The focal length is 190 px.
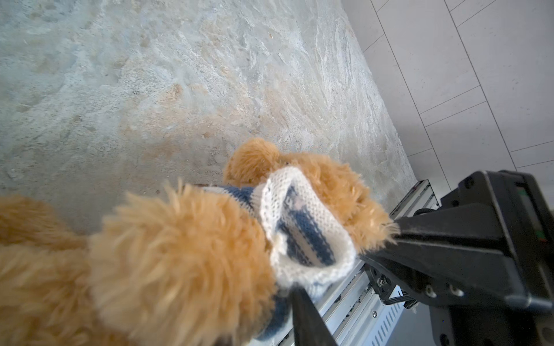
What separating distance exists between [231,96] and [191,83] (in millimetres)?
55

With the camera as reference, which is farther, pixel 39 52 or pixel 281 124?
pixel 281 124

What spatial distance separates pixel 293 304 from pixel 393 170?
1.691 feet

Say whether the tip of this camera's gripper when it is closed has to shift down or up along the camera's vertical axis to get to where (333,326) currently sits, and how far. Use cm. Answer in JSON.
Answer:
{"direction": "down", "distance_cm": 14.4}

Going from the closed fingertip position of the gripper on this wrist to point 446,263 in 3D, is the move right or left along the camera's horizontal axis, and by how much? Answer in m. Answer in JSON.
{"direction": "right", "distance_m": 0.103}

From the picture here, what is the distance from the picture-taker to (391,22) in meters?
0.528

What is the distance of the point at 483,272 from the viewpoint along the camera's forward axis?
0.101 metres

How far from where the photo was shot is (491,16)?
415mm

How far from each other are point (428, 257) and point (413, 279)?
3.4cm

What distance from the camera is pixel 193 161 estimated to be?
0.763 feet

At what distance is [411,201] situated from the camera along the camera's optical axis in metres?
0.494

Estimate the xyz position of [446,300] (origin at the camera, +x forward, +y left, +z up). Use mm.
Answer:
(124, -115, -70)

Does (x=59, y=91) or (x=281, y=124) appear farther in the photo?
(x=281, y=124)

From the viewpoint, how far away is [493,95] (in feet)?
1.466

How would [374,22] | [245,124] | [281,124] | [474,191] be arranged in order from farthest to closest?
1. [374,22]
2. [281,124]
3. [245,124]
4. [474,191]

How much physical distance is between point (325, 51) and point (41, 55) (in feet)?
1.538

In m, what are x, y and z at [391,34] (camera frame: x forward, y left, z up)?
(0.536, -0.345, 0.387)

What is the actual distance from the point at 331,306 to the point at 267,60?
390 mm

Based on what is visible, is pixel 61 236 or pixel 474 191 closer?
pixel 474 191

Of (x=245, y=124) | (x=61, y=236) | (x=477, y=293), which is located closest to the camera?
(x=477, y=293)

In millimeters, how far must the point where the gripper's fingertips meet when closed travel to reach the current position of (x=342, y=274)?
38

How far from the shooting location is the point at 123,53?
0.220 meters

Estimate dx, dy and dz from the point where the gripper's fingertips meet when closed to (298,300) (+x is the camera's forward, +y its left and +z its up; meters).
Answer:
(-0.014, -0.013, 0.006)

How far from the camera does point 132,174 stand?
19.8 cm

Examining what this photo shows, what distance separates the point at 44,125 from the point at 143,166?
8.2 cm

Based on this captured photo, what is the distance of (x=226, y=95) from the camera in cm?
27.8

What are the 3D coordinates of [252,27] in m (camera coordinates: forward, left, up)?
(0.340, 0.026, 0.257)
